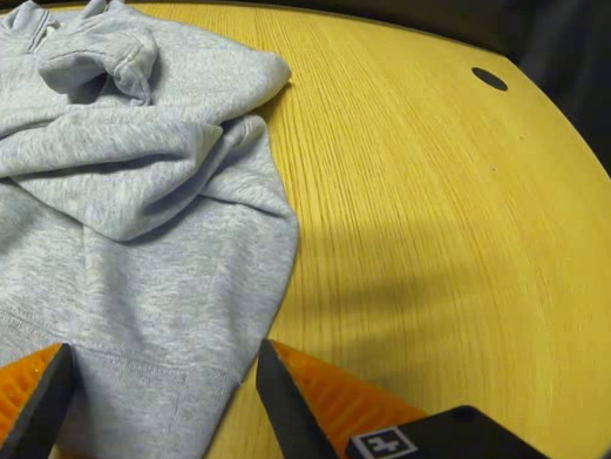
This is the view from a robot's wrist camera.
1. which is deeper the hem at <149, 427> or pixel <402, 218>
Pixel <402, 218>.
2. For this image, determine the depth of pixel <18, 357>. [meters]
0.11 m.
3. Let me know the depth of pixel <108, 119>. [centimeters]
16 cm.
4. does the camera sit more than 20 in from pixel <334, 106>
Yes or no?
No.
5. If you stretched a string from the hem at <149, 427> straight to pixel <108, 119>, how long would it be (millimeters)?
163 mm.
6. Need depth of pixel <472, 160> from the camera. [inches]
12 in.
